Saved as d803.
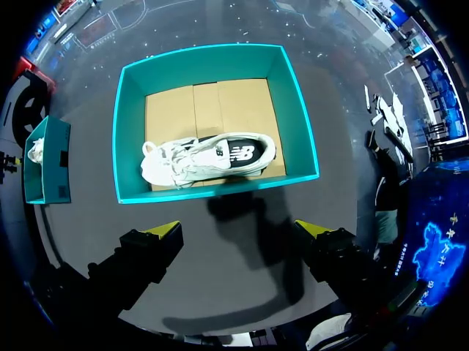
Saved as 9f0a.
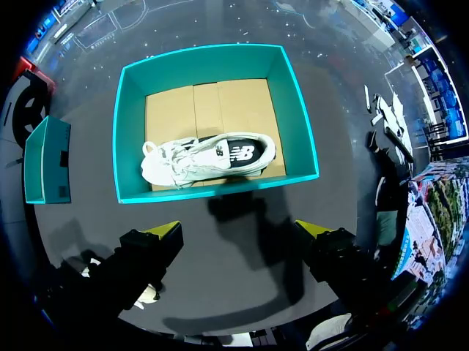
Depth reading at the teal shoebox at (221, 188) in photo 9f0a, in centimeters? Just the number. 23.6
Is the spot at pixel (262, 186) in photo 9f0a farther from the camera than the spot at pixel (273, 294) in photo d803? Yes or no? No.
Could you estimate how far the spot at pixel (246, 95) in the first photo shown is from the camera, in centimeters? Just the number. 38.8
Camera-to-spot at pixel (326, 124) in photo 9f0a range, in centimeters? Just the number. 41.8
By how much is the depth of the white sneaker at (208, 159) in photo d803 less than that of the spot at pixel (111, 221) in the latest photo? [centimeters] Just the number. 5.8
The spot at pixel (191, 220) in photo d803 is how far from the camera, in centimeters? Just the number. 36.0
